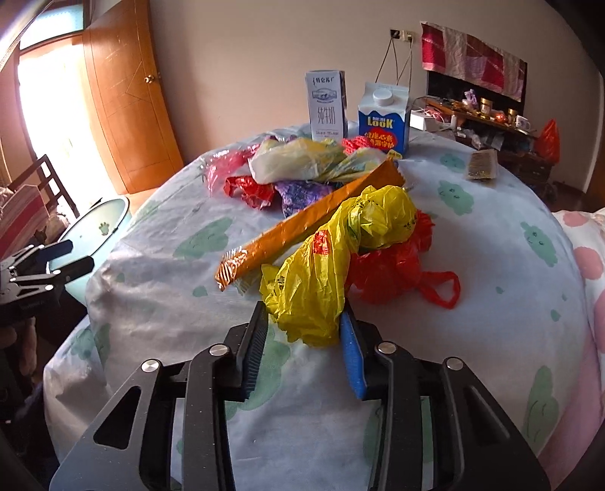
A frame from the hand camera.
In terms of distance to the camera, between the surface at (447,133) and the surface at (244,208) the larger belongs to the surface at (447,133).
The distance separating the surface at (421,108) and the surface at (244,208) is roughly 1.6 m.
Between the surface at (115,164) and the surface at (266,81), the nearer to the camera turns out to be the surface at (266,81).
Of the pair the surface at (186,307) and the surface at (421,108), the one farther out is the surface at (421,108).
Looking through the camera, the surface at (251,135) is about 1.7 m away.
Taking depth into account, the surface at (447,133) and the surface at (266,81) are 1.2 m apart.
